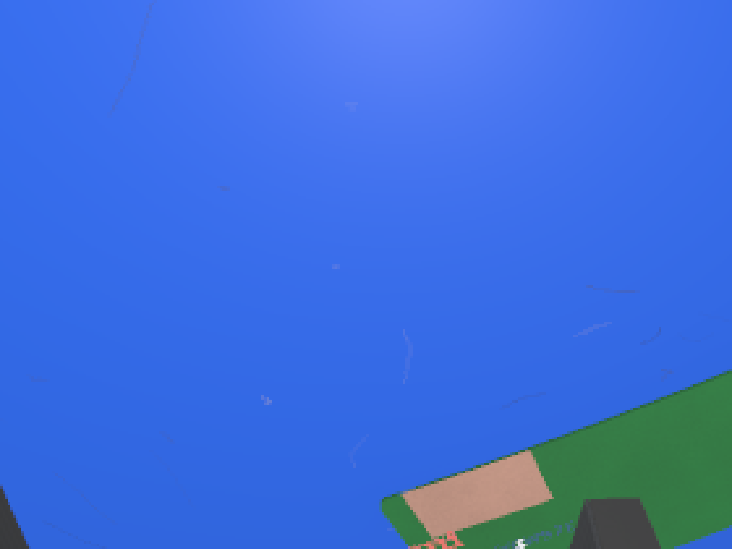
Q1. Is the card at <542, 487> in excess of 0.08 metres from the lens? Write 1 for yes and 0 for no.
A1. 1

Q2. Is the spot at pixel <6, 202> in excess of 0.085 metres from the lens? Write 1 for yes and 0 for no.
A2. 1

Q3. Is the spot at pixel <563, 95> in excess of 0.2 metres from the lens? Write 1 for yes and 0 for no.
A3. 0

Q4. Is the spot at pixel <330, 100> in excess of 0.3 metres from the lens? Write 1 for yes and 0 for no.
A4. 0

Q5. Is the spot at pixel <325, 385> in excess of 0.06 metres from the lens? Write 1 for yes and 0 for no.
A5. 1

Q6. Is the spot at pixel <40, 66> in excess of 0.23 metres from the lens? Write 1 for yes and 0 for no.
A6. 0

